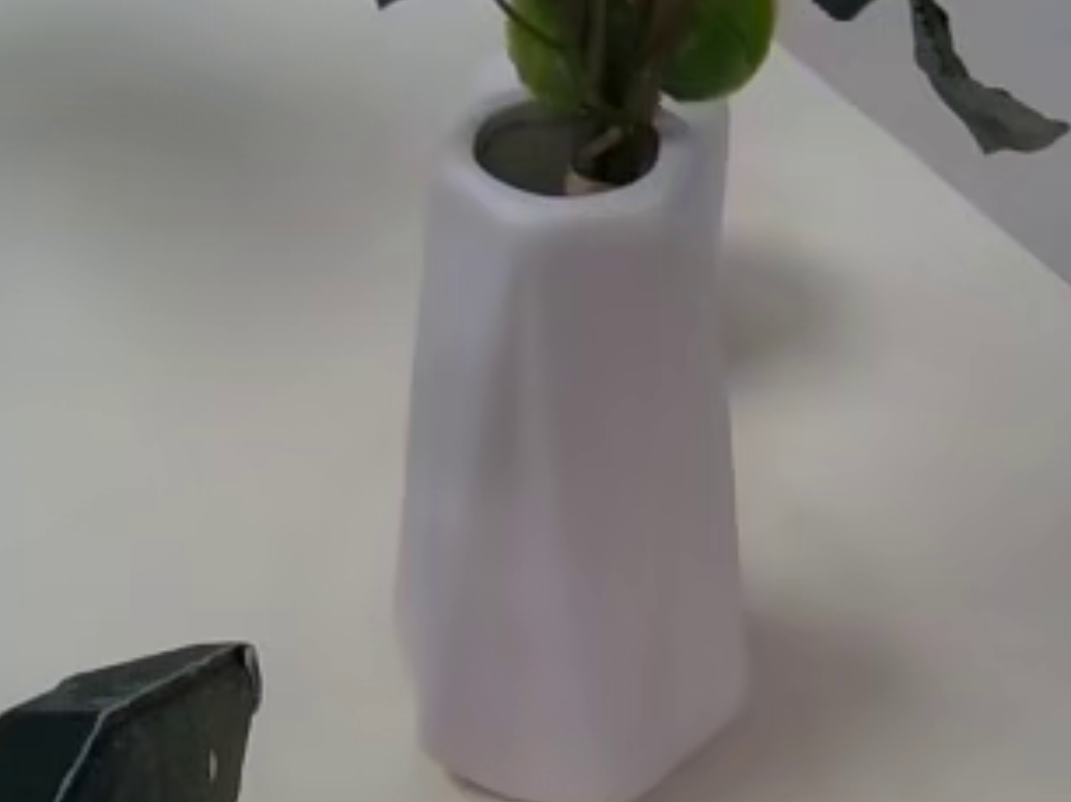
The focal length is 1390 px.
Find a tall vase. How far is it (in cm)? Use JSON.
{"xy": [565, 537], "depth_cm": 25.1}
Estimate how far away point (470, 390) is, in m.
0.237
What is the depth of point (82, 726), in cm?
7.5
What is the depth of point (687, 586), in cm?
27.1
